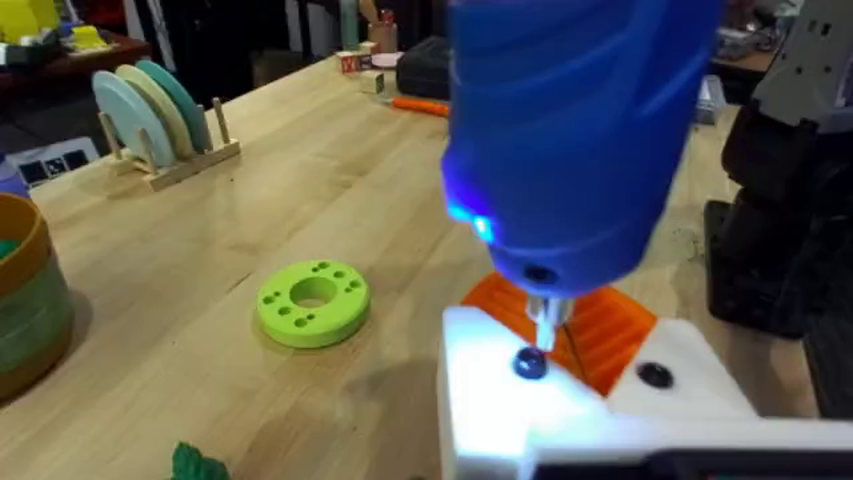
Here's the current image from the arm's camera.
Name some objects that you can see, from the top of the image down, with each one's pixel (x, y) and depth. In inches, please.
- small wooden block: [348, 60]; 36.5 in
- black case: [423, 71]; 31.4 in
- small wooden block: [371, 82]; 33.0 in
- orange marker: [435, 108]; 29.8 in
- small wooden block: [165, 178]; 22.0 in
- green round disc: [307, 304]; 15.9 in

